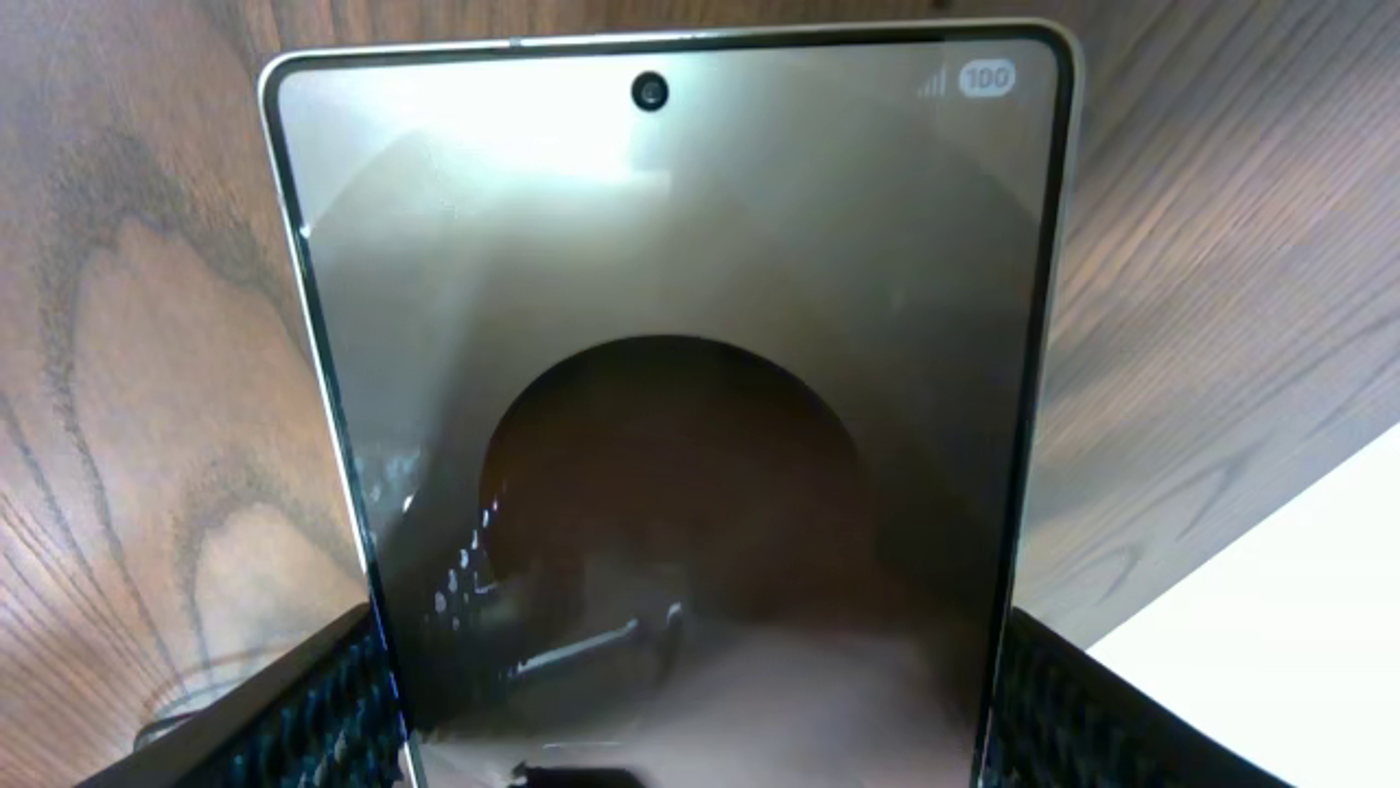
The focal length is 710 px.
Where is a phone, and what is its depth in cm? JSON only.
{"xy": [672, 248], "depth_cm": 7.6}
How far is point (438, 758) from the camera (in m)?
0.096
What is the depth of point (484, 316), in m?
0.079
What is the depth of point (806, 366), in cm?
8.0
